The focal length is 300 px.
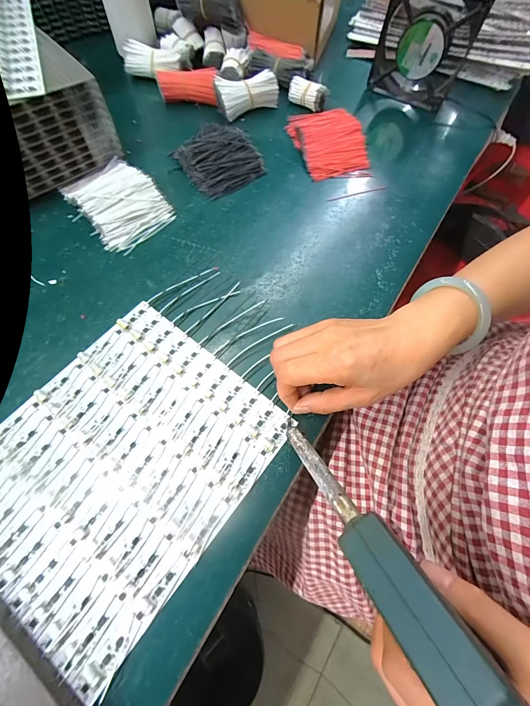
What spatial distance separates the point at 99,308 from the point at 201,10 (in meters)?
0.49

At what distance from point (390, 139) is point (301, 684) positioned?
3.922 ft

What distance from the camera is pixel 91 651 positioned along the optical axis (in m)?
0.20

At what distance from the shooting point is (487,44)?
46.2cm

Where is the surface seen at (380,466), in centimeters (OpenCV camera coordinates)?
(11.1, 10.9, 29.0)

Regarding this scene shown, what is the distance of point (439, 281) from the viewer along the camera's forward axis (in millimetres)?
269

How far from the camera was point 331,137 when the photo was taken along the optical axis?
1.335 ft

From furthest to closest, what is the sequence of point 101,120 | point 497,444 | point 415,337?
point 101,120 > point 415,337 > point 497,444

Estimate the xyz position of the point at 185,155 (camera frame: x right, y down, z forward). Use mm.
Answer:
(-101, -249, 380)

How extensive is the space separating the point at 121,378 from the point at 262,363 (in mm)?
130

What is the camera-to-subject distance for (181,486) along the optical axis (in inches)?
9.57

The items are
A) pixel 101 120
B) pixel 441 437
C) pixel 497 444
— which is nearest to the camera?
pixel 497 444

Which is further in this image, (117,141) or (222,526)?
(117,141)

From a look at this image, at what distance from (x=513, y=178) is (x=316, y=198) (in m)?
1.21

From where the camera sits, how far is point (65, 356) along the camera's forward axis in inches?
11.10

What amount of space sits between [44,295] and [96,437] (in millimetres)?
164

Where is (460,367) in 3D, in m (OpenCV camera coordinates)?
(0.208, 0.015, 0.321)

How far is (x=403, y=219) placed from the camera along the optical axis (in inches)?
14.67

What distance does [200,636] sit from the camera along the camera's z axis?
0.686 ft

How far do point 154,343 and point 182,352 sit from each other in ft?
0.09

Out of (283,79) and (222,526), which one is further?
(283,79)

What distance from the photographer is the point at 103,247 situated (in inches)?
13.26

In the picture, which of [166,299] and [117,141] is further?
[117,141]
